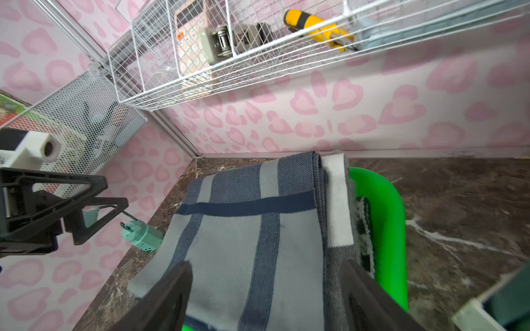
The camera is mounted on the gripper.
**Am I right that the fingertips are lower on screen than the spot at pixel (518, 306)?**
No.

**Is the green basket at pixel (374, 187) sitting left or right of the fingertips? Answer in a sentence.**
For alignment with the green basket at pixel (374, 187), the direction of travel is right.

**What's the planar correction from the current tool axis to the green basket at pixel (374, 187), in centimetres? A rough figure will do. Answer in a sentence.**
The alignment correction needed for the green basket at pixel (374, 187) in the gripper frame is 15 centimetres to the right and 5 centimetres down.

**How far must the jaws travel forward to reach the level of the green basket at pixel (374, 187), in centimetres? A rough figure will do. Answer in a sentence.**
Projected onto the approach axis, the distance from the fingertips to the green basket at pixel (374, 187) comes to 16 centimetres.

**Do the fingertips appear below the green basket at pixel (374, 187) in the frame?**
Yes.

